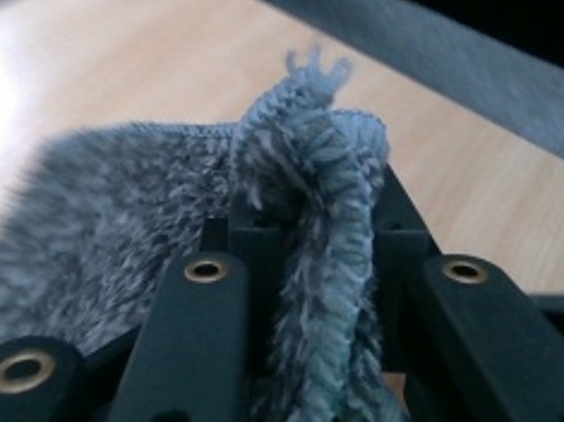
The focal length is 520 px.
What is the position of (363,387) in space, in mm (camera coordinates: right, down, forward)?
(12, 26, 76)

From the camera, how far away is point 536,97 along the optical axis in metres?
1.304

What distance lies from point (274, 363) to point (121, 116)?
303mm

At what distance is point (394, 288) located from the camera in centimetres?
8.4

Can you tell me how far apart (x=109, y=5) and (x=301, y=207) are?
0.402 m

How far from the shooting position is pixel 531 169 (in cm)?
35.1

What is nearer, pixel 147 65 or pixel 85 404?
pixel 85 404

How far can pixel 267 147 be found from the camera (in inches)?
3.61

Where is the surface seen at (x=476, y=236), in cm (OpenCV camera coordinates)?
(11.7, 1.5, 31.4)

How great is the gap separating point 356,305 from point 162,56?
13.93 inches

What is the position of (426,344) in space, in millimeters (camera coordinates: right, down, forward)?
(20, 19, 73)

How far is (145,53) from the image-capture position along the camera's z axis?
391 mm

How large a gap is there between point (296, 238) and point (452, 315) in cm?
3.0

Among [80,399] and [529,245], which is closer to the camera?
[80,399]

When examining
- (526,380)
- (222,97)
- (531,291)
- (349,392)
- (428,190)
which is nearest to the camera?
(526,380)

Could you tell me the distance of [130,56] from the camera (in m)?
0.387

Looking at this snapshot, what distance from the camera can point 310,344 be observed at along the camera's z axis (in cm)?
7.7

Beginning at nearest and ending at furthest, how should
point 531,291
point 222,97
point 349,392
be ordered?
point 349,392
point 531,291
point 222,97

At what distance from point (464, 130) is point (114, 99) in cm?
24.7

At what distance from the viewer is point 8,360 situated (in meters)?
0.062

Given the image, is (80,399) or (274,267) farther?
(274,267)

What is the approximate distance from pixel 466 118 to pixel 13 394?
36.8 centimetres

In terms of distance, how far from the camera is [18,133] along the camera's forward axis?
0.333 metres
